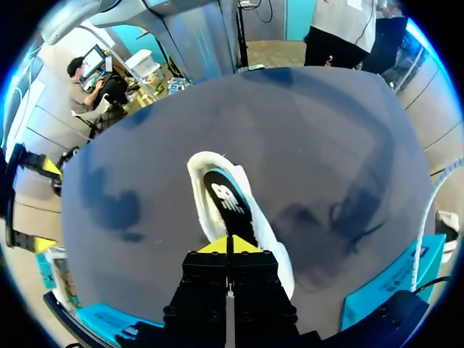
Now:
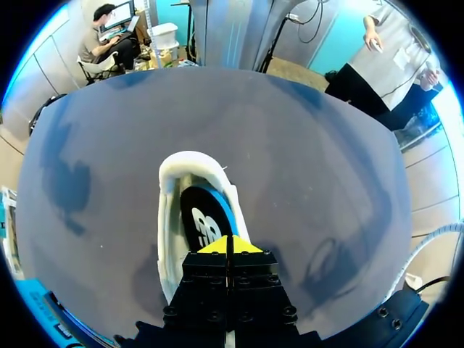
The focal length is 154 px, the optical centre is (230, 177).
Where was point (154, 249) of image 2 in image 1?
[198, 228]
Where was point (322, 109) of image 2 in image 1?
[294, 82]
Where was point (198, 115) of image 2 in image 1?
[200, 126]
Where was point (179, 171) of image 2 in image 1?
[196, 164]
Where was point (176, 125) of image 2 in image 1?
[187, 138]
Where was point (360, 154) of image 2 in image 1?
[344, 106]
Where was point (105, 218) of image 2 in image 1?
[156, 221]
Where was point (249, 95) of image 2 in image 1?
[232, 95]
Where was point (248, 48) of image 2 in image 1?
[219, 50]
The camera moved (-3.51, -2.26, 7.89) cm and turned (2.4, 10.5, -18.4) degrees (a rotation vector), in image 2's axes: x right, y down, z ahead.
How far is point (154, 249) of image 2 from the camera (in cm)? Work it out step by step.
In image 1: (198, 228)
Lens distortion: too large to triangulate
Estimated depth ≈ 17.6 cm
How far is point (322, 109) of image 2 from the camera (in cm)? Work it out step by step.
In image 1: (294, 82)
Lens distortion: too large to triangulate
Estimated depth ≈ 29.8 cm
